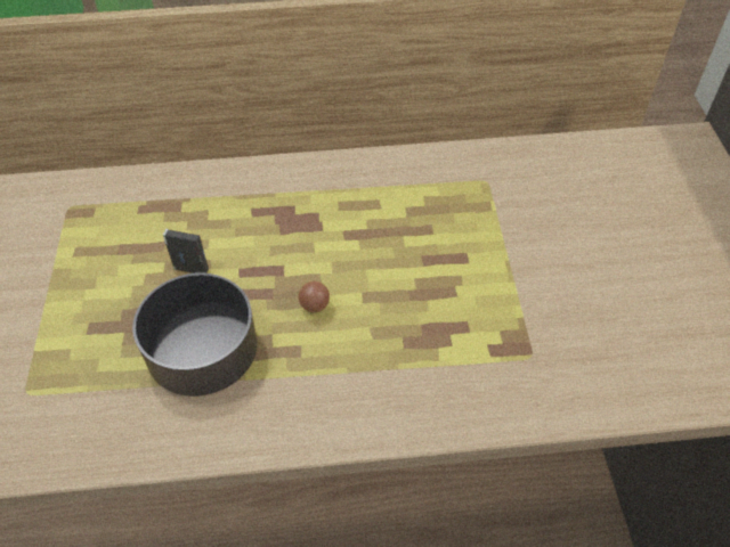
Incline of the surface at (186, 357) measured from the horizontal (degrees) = 0
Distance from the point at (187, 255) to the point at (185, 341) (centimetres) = 12
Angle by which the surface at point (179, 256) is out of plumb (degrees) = 0
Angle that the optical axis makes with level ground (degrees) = 51
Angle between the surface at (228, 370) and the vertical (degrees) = 0
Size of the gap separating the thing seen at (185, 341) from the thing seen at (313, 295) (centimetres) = 6
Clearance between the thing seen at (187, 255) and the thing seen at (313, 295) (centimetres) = 13
